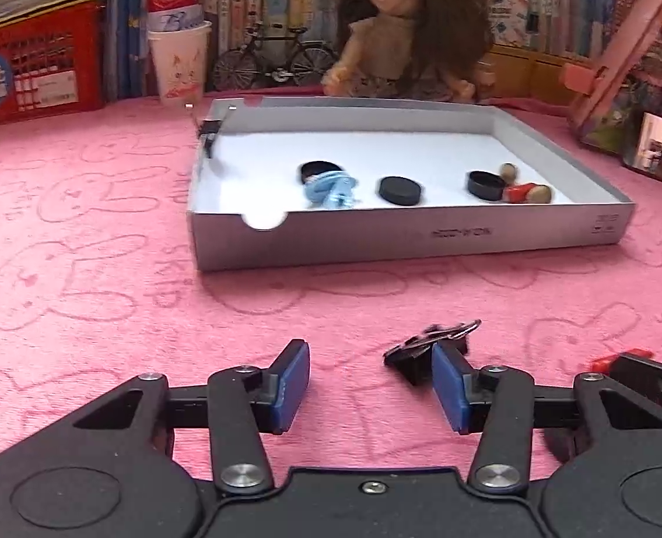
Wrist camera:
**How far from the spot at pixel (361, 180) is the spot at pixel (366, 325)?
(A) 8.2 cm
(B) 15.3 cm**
B

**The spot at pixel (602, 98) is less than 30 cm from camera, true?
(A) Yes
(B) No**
B

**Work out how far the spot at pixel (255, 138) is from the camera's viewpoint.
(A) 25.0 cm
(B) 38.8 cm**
B

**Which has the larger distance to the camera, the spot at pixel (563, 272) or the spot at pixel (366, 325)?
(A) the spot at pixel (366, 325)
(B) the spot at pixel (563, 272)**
B

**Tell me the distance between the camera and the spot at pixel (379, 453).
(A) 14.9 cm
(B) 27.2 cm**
A

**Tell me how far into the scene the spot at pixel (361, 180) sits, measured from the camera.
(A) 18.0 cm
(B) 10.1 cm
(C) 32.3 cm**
C

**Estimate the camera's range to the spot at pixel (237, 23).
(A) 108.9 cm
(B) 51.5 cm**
B

